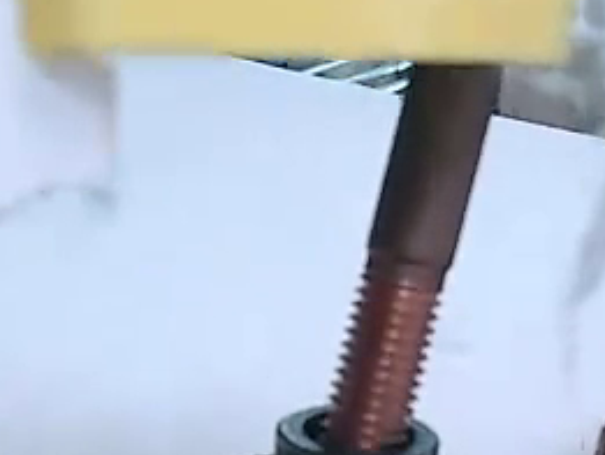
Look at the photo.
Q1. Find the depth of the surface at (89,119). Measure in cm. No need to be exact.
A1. 7

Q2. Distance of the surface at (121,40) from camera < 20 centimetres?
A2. Yes.

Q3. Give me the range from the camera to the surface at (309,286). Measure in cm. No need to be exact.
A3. 37

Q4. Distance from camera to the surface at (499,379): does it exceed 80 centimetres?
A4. No.

